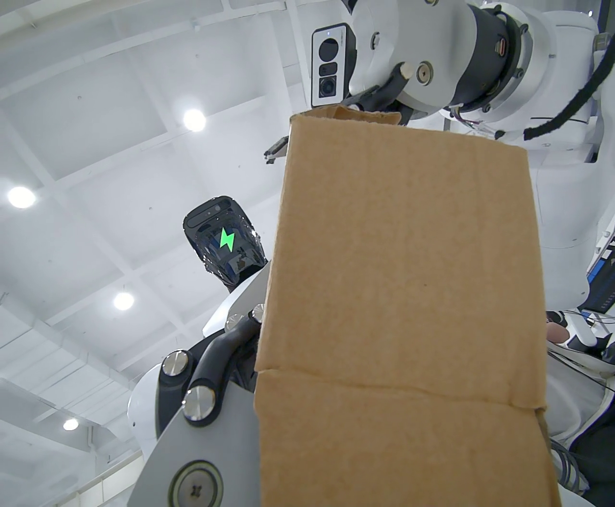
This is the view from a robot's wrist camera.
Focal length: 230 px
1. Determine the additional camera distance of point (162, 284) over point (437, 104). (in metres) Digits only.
3.2
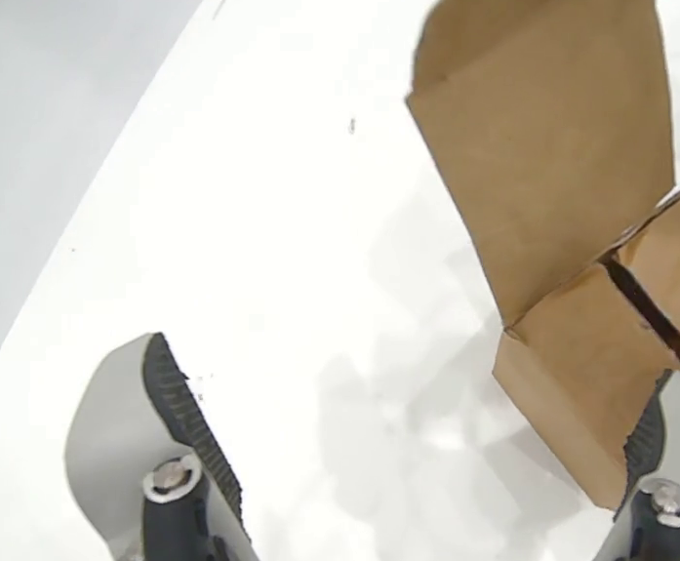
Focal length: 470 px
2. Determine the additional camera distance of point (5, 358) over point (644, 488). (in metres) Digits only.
0.2
